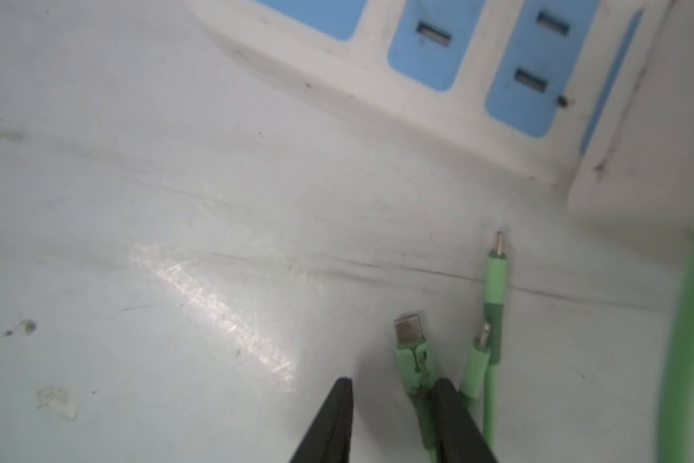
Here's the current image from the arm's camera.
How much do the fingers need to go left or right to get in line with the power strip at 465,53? right by 0.6 in
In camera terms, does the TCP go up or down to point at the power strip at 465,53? up
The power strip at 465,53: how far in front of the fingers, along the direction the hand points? about 0.6 in
